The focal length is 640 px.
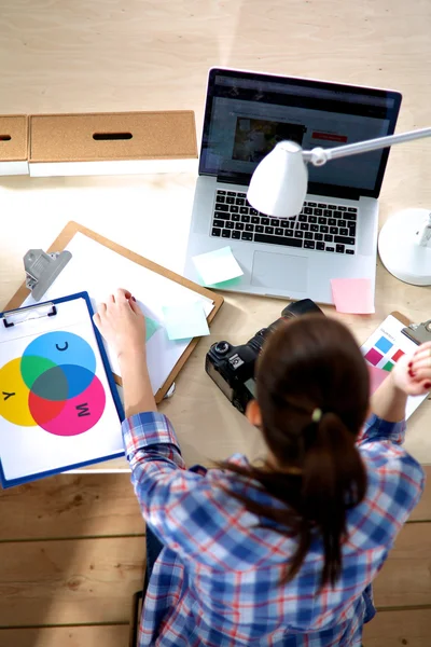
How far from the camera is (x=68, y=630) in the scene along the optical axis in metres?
1.40

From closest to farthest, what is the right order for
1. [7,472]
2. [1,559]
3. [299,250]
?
1. [7,472]
2. [299,250]
3. [1,559]

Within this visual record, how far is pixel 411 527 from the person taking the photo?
4.94 ft

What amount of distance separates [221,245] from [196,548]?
594 mm

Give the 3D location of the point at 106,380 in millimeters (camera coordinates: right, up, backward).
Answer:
(-181, -94, -1069)

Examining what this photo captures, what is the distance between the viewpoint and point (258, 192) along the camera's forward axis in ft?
2.97

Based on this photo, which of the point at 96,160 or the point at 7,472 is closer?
the point at 7,472

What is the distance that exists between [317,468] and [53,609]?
38.4 inches

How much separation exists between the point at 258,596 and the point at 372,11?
1303 mm

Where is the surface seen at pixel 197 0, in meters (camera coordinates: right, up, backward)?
(-0.04, 0.73, -1.46)

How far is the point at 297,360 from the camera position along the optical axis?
727 millimetres

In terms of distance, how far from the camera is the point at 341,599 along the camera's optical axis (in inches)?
32.1

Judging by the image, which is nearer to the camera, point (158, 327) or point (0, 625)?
point (158, 327)

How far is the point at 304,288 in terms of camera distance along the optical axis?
1.19 metres

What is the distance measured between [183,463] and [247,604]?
0.87ft

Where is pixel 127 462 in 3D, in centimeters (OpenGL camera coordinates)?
(-14, -22, -102)

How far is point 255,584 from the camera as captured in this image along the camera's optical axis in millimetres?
783

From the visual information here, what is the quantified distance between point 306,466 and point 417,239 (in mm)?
646

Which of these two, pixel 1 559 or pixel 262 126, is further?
pixel 1 559

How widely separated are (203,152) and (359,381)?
649 mm

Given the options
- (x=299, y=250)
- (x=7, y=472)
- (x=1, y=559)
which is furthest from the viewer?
(x=1, y=559)

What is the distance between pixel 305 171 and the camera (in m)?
0.86

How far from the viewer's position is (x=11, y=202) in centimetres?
124
